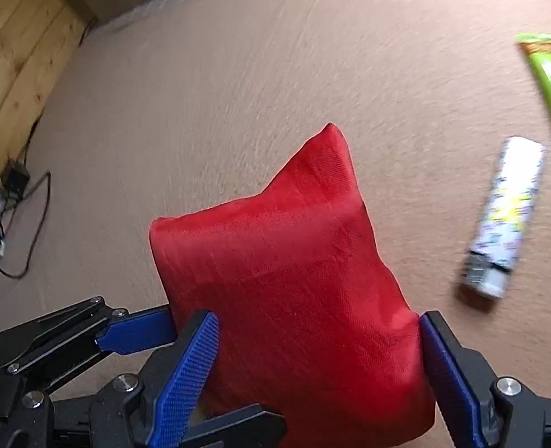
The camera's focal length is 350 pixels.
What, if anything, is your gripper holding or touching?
A red cloth-like item
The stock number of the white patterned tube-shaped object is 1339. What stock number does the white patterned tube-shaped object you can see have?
Stock number 1339
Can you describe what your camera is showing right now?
My black and blue gripper fingers are around a red fabric-like item on a brown surface, with a small white patterned tube-shaped object and part of a green item to the right and a black cord to the left.
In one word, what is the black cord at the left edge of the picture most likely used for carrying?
Electricity
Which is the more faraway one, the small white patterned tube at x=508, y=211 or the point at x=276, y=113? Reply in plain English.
It's the point at x=276, y=113.
